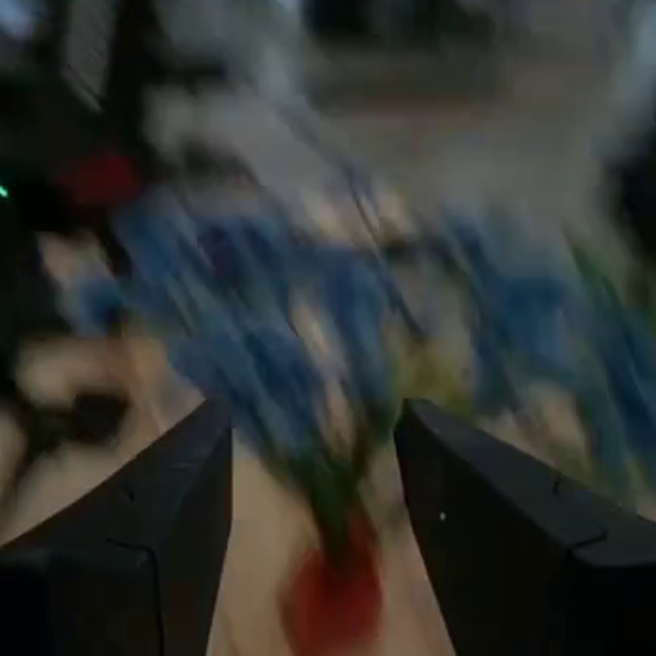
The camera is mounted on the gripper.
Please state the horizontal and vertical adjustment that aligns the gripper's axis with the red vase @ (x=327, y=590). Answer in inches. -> right: 1.3 in, down: 10.4 in
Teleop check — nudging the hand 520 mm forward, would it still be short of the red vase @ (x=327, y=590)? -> no
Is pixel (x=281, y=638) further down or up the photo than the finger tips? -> down
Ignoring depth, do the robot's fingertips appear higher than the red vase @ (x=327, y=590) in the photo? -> yes
